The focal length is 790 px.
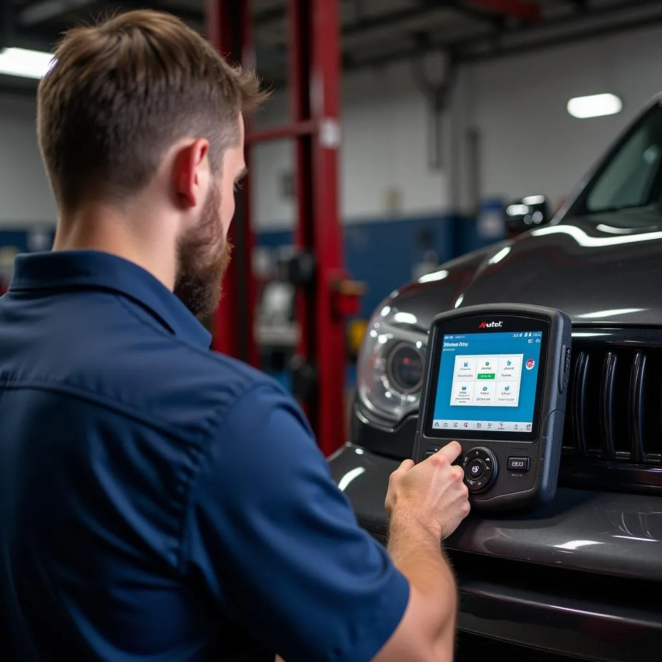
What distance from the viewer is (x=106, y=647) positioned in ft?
2.82

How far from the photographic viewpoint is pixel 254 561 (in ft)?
2.71

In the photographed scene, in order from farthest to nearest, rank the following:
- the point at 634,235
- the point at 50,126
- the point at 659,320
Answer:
the point at 634,235, the point at 659,320, the point at 50,126

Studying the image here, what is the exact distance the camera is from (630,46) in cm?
966

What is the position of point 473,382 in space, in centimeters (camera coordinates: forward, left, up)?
(145, -26, -9)

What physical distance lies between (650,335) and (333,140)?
2983mm

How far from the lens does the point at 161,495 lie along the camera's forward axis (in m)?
0.81

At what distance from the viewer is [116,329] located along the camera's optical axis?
0.90 m

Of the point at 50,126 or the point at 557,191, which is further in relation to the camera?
the point at 557,191

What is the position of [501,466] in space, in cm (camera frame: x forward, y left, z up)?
(133, -29, -23)

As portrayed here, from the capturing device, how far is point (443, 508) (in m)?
1.26

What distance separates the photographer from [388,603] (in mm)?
887

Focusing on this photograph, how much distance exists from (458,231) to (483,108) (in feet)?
5.83

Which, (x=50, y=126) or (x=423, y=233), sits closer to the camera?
(x=50, y=126)

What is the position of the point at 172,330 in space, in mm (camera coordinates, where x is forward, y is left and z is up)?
(969, 194, 0)

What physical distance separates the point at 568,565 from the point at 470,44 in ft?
36.0

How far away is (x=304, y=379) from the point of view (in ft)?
13.5

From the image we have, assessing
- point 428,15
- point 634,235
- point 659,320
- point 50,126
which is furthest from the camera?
point 428,15

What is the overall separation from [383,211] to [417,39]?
8.36 ft

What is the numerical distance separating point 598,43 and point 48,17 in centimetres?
692

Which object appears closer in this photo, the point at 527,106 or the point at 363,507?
the point at 363,507

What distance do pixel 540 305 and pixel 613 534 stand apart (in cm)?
45

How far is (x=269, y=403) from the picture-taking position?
2.81 ft
